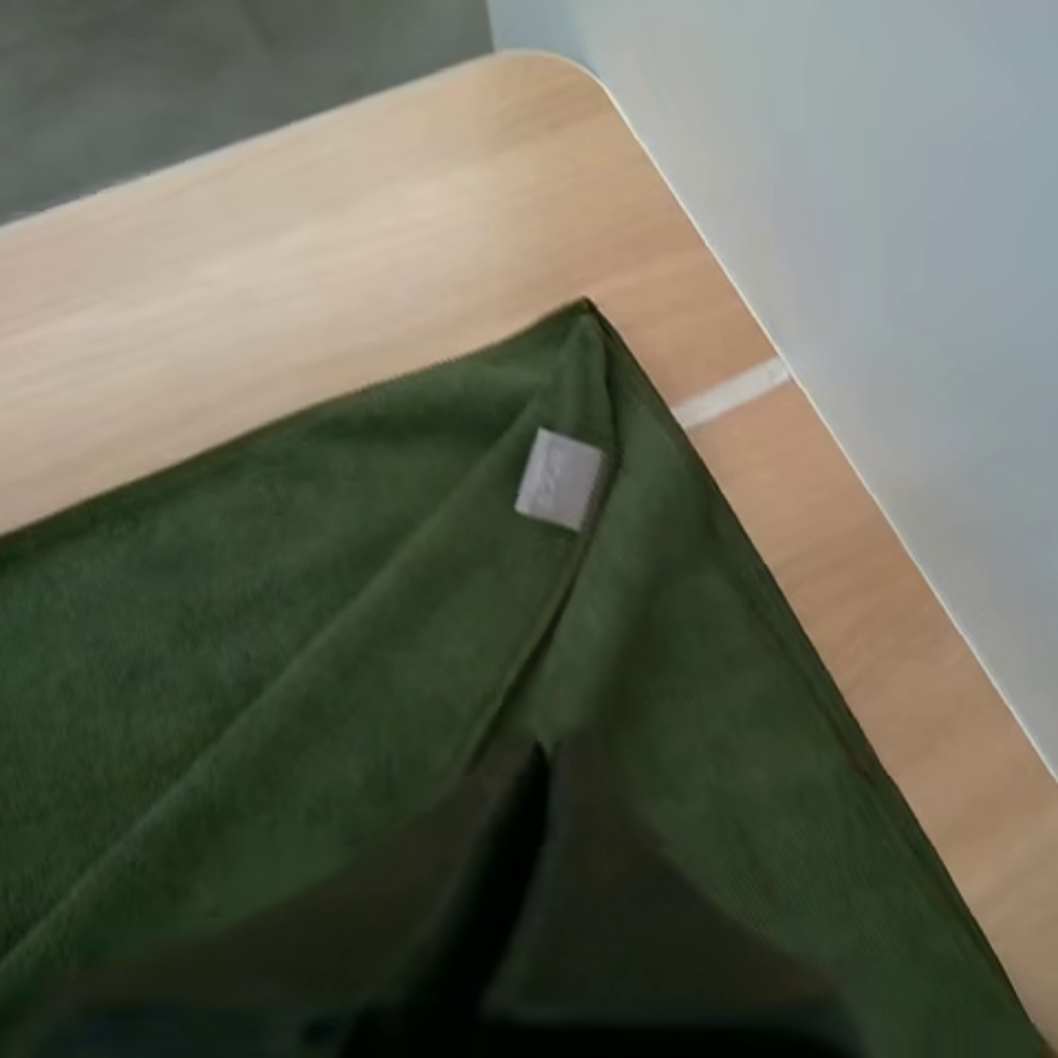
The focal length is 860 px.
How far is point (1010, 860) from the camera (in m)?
0.31
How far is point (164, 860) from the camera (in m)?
0.29
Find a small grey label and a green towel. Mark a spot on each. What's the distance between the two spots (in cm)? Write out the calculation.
Small grey label: at (563, 468), depth ≈ 32.7 cm
Green towel: at (234, 666), depth ≈ 31.9 cm
Offset in the image plane ≈ 14.4 cm
Depth offset = 32.7 - 31.9 = 0.8 cm
Straight-line distance = sqrt(offset in the image plane^2 + depth offset^2) = sqrt(14.4^2 + 0.8^2) = 14.4 cm
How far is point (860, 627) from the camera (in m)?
0.34
